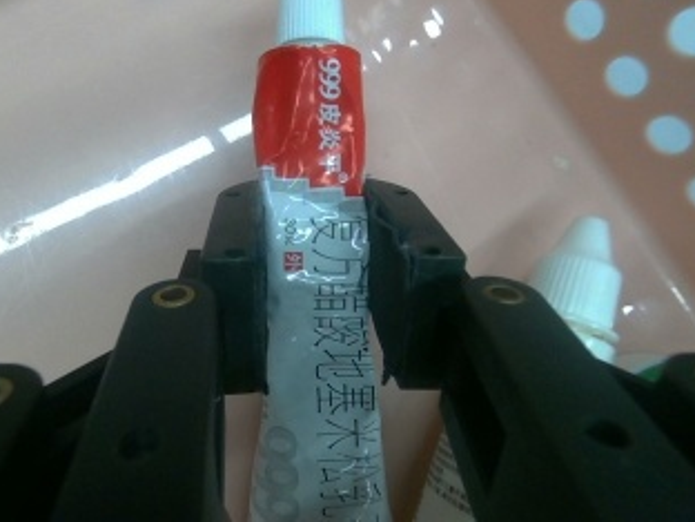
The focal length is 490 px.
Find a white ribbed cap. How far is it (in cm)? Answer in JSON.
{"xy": [301, 27], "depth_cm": 9.1}
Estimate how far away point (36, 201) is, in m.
0.111
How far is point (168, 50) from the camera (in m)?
0.117
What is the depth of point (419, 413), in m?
0.115
